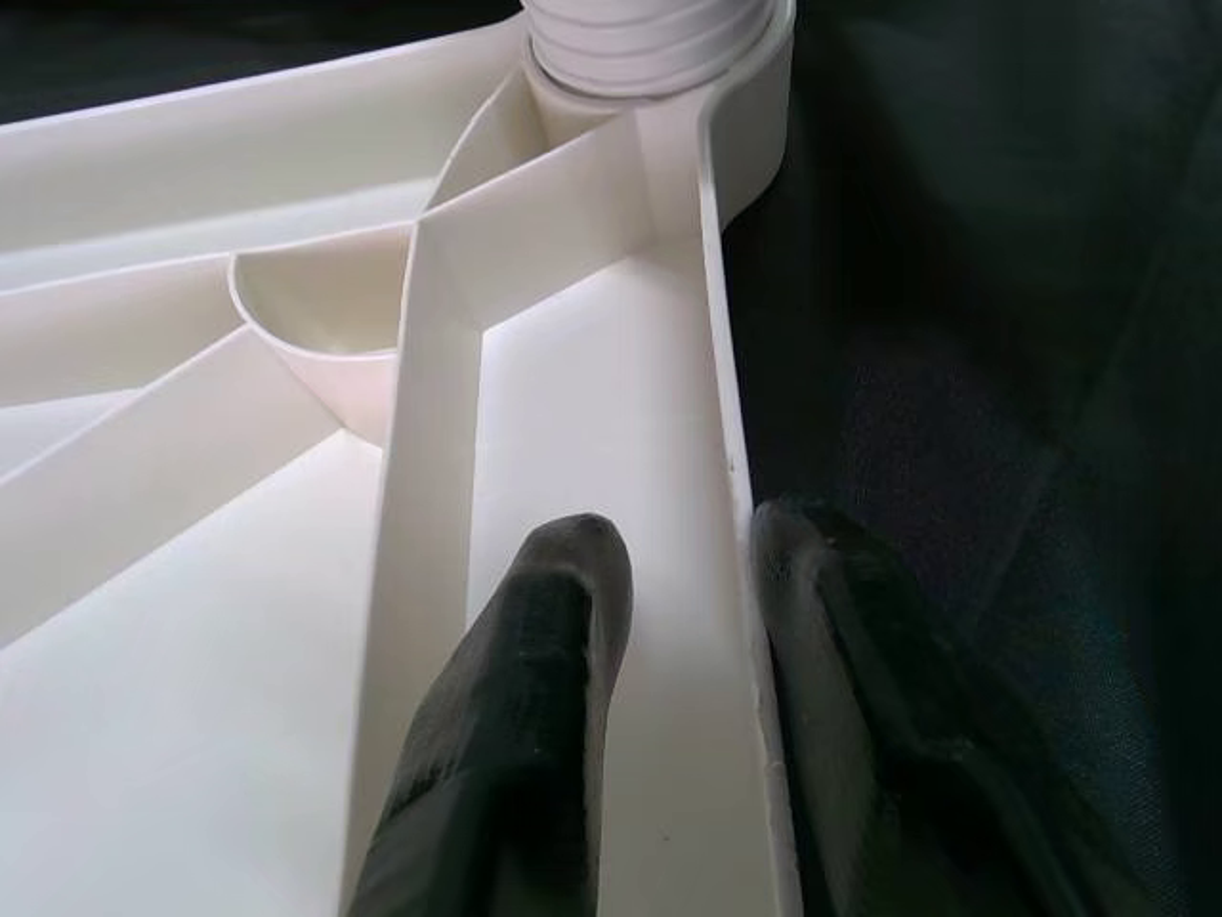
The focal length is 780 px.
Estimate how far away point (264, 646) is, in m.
0.16
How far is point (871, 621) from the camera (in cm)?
6.9
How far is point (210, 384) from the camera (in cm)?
14.9
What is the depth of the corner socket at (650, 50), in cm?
15.7
